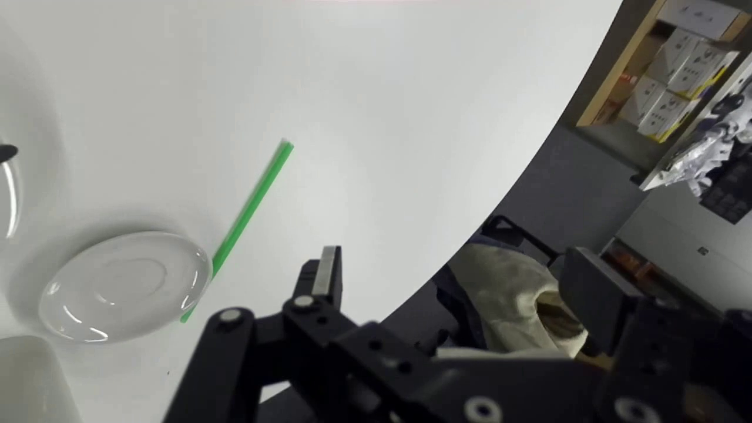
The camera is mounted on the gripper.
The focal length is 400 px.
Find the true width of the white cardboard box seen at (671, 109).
I'd say 120 millimeters.
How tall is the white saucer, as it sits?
It's 21 millimeters tall.
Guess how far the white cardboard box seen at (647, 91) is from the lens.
Somewhere near 1620 millimeters.
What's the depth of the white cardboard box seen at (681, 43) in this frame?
Around 1496 millimeters.
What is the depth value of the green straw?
Its depth is about 407 millimeters.
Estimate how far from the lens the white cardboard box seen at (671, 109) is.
Somewhere near 1573 millimeters.
